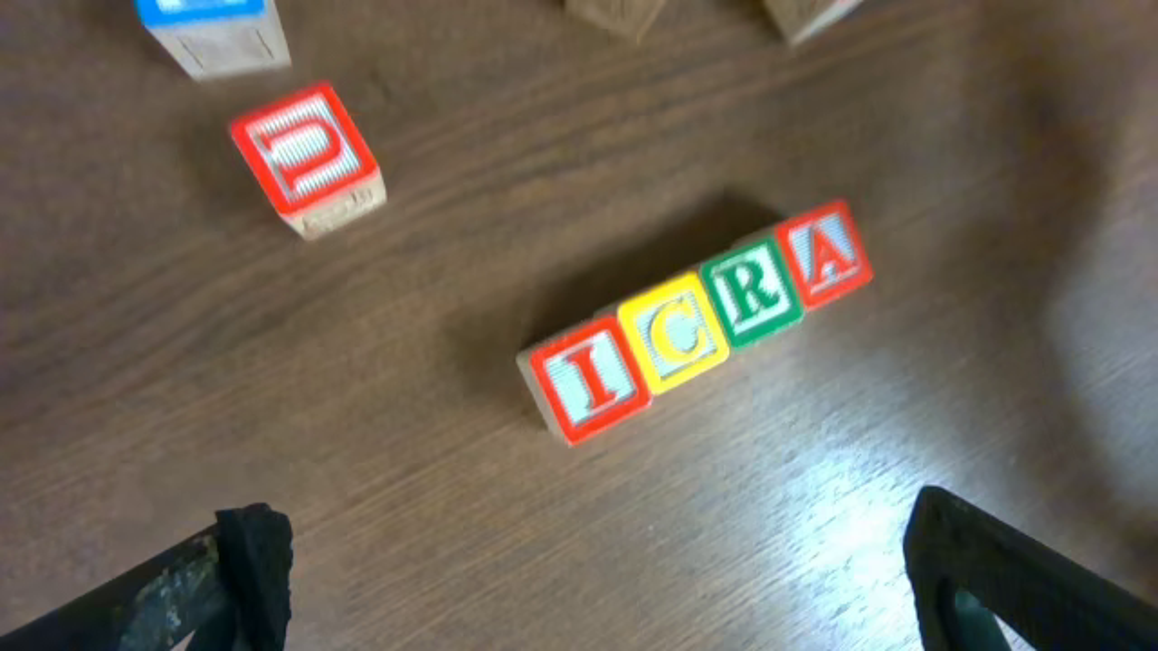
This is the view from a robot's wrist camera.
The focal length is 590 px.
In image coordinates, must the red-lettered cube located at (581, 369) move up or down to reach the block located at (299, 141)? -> Up
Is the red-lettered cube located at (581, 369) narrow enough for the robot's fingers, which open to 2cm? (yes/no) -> No
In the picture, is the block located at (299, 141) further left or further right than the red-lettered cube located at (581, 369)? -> Left
